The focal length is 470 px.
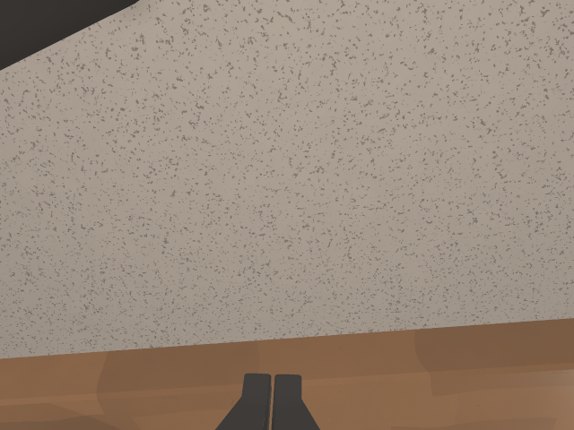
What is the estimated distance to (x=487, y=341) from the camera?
8.71 inches

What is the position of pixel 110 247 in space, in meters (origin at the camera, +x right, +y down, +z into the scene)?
(-0.398, 0.074, 1.068)

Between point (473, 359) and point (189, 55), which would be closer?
point (473, 359)

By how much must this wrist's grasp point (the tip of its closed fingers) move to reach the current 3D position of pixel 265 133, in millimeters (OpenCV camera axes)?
(-37, -207, 780)

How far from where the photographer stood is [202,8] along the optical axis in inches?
31.58

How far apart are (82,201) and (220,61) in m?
0.428

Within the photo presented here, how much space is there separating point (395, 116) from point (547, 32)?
286 millimetres

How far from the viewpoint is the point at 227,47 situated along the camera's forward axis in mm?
835

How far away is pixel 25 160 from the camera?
0.957m

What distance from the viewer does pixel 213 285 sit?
3.679 feet

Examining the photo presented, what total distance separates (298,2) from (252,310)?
70.4 centimetres

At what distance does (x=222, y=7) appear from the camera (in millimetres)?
801

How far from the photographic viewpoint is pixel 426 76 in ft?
2.812

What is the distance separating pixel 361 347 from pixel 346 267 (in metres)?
0.869

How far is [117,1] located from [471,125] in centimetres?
65.1

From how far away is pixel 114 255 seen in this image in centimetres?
107.9

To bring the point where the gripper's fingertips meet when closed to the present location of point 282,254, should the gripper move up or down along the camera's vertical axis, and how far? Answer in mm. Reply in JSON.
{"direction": "down", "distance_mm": 41}

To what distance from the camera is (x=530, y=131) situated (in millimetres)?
909

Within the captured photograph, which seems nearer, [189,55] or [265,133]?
[189,55]

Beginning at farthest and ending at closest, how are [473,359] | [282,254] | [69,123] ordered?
[282,254], [69,123], [473,359]

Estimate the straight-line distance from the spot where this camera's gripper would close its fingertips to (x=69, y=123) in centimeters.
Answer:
90.8

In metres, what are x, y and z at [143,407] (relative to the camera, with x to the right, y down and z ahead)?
(-0.068, 0.091, 0.223)

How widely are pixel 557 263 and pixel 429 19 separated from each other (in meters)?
0.639

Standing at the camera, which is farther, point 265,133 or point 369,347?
point 265,133

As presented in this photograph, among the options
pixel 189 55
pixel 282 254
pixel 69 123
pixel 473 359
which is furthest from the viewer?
pixel 282 254

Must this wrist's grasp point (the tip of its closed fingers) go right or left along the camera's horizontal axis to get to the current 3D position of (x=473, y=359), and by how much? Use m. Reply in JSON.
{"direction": "right", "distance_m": 0.088}

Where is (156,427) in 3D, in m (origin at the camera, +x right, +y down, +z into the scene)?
(-0.064, 0.104, 0.231)
